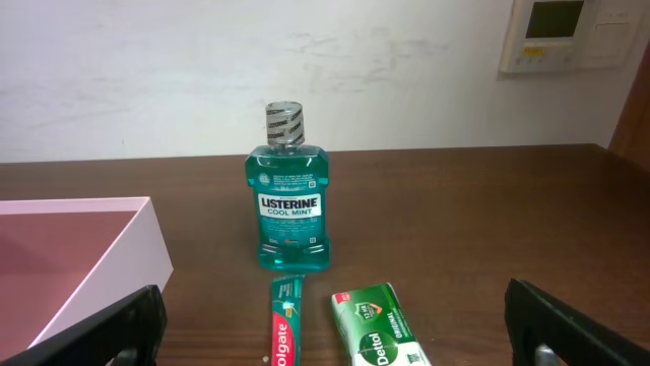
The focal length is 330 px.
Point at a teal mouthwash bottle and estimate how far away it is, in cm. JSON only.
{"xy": [287, 164], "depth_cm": 29.8}
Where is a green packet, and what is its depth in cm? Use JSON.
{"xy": [380, 341], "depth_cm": 25.0}
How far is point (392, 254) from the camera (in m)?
0.376
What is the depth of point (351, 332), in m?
0.258
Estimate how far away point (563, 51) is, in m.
0.549
